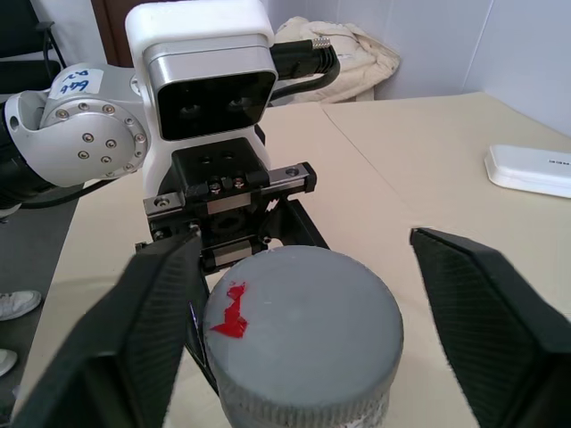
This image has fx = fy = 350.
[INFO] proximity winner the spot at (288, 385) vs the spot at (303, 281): The spot at (288, 385)
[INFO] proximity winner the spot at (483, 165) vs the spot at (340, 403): The spot at (340, 403)
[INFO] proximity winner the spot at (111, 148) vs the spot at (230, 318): The spot at (230, 318)
